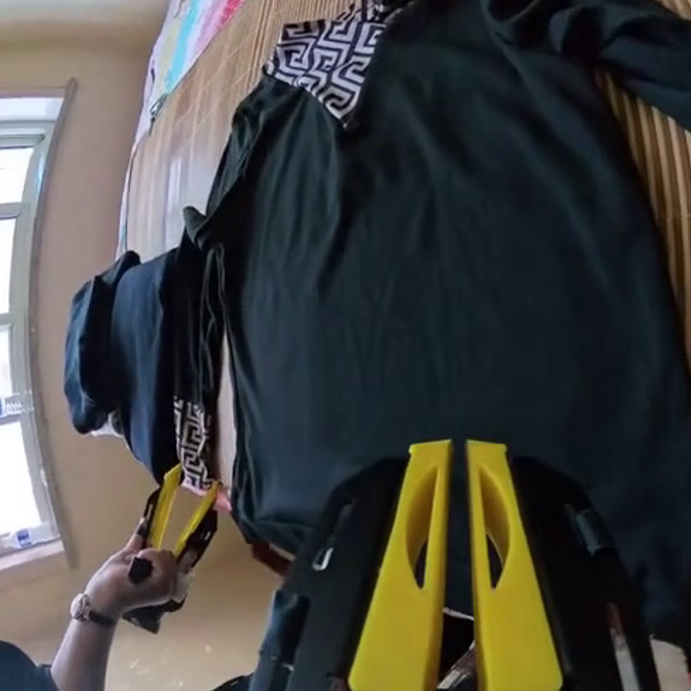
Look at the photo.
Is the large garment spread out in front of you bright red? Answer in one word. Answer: No
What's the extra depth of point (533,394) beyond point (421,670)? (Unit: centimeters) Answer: about 13.4 cm
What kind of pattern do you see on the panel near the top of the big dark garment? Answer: It has a maze-like pattern of light and dark angular lines.
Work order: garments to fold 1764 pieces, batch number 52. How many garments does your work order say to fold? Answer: 1764 pieces
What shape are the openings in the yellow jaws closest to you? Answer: Half-oval, curved on one side
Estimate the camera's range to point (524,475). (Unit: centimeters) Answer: about 9.0 cm
